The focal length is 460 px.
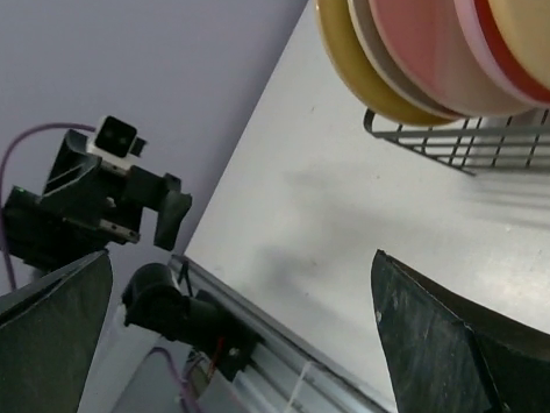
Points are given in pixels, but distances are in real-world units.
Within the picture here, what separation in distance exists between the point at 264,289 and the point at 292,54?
0.476 m

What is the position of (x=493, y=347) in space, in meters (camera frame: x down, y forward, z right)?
(0.023, 0.075, 0.035)

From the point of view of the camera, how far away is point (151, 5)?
852 millimetres

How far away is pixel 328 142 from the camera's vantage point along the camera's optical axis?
2.097 feet

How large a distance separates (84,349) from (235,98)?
0.872 m

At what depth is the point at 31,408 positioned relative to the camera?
0.096 metres

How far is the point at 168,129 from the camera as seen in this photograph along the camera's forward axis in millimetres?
893

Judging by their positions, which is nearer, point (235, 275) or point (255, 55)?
point (235, 275)

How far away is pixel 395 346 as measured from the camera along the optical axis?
0.402 feet

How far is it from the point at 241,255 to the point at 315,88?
29.0cm

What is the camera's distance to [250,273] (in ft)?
2.174

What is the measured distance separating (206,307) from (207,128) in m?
0.430

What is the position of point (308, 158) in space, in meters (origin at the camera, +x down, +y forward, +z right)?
(-0.069, 0.664, 0.048)

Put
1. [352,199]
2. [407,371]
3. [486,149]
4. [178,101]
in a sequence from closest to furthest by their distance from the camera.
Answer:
[407,371] → [486,149] → [352,199] → [178,101]

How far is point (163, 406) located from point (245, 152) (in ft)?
1.502

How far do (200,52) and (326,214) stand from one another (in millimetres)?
506

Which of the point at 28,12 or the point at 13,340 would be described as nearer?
the point at 13,340

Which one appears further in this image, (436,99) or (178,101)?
(178,101)

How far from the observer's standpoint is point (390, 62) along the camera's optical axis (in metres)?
0.344

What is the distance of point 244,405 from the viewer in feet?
1.796

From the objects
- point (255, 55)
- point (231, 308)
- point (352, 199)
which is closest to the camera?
point (352, 199)

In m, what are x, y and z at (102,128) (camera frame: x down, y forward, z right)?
(-0.091, 0.525, -0.202)

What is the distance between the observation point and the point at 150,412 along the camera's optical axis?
0.741 metres
